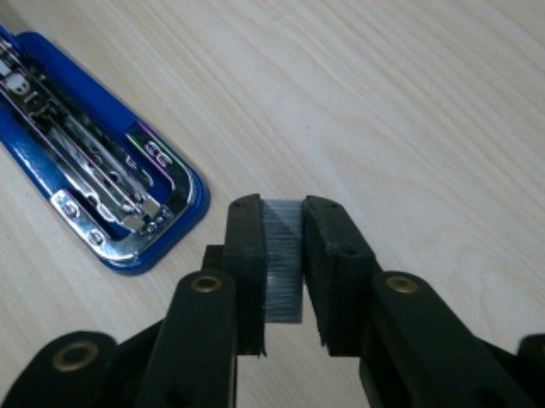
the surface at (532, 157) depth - 185 mm
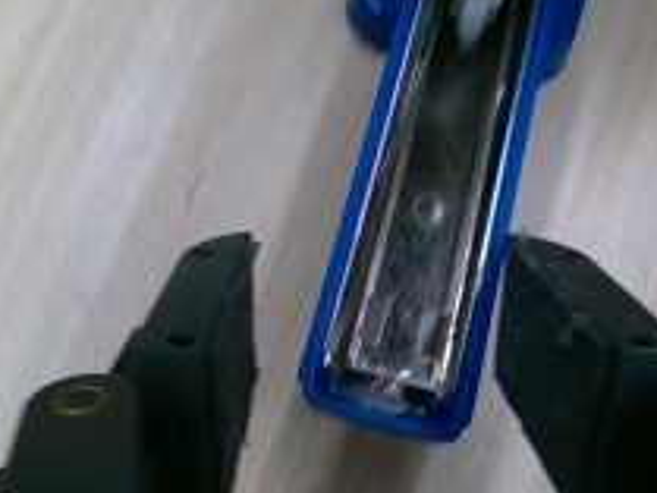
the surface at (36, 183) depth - 140 mm
